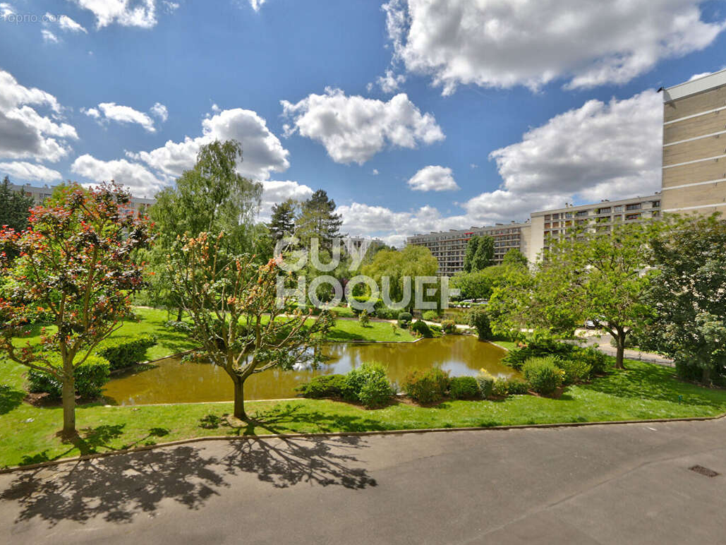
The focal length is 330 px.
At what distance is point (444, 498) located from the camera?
22.5ft

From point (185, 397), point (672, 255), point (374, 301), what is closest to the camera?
point (185, 397)

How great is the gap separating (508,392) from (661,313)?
9.57 meters

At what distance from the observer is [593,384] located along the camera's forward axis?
53.7 ft

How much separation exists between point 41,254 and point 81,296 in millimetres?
1476

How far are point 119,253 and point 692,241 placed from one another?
24.1m

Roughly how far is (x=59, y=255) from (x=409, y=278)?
31137mm

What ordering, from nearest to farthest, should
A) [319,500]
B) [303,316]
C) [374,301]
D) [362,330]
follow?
[319,500] < [303,316] < [362,330] < [374,301]

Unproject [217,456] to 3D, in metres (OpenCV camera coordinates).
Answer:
(-3.60, 4.56, 8.30)

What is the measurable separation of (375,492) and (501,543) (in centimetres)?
252

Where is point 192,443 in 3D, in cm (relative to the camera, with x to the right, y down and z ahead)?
(-455, 457, 893)

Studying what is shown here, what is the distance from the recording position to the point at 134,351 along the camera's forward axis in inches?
661

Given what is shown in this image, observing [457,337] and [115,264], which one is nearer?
[115,264]

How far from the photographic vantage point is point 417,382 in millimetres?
12968

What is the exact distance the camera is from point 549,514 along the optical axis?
645cm

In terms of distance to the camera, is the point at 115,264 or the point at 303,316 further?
the point at 303,316

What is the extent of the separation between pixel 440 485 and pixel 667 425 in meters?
10.0

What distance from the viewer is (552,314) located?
57.8 feet

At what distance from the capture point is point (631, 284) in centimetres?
1626

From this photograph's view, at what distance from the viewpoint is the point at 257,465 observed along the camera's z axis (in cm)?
794

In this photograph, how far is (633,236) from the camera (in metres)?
17.9

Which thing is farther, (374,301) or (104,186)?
(374,301)

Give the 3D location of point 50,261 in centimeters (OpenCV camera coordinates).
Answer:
(-790, -27, 856)
